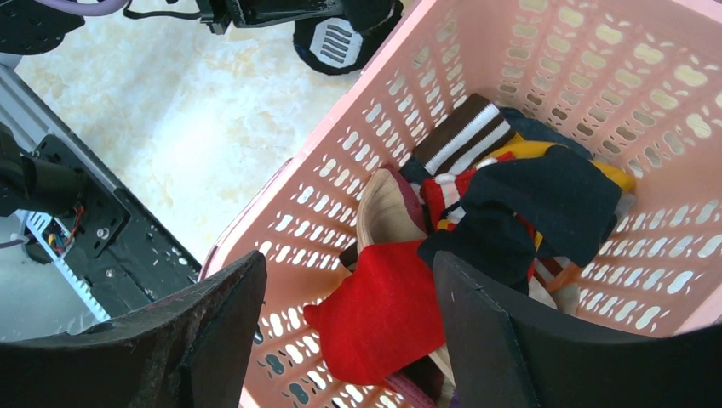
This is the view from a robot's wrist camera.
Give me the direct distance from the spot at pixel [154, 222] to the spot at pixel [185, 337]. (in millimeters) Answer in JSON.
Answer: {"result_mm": 421}
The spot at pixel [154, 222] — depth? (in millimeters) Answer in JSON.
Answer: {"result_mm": 443}
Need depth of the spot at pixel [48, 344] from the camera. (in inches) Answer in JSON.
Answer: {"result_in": 1.9}
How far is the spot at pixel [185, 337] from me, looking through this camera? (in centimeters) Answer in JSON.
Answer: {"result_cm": 7.9}
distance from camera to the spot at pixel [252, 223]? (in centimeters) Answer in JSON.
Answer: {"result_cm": 20.9}
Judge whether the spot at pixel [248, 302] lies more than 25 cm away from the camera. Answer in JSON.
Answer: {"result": false}
